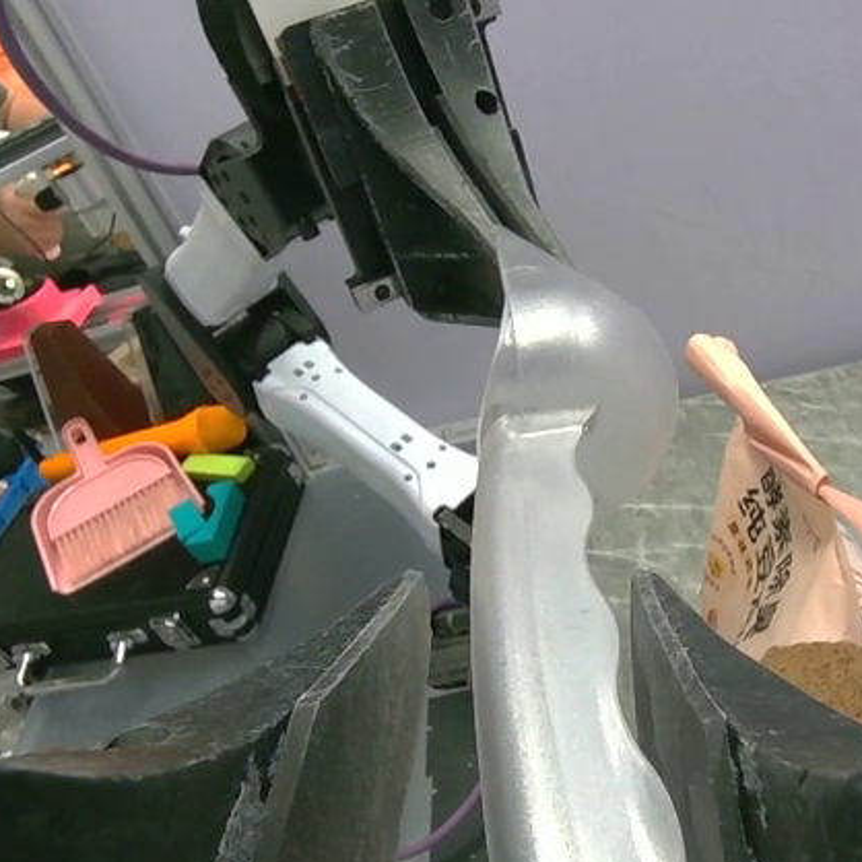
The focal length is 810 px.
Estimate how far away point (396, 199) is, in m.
0.277
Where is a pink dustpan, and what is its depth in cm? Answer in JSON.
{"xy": [102, 516], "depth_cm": 75.7}
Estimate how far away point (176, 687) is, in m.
0.685
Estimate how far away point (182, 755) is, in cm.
6.6
